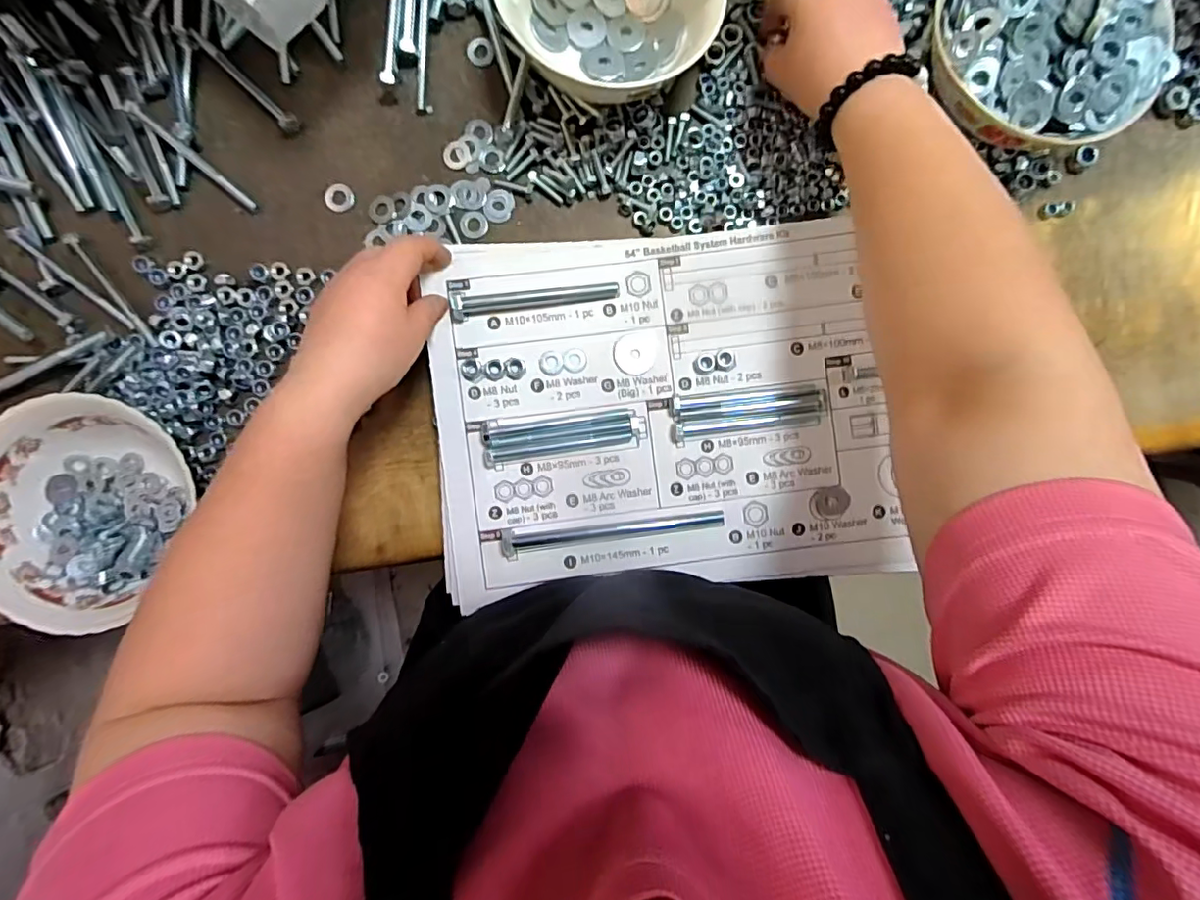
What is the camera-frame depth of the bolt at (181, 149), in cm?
38.2
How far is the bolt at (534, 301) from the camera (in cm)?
37.3
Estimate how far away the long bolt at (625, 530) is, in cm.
37.8
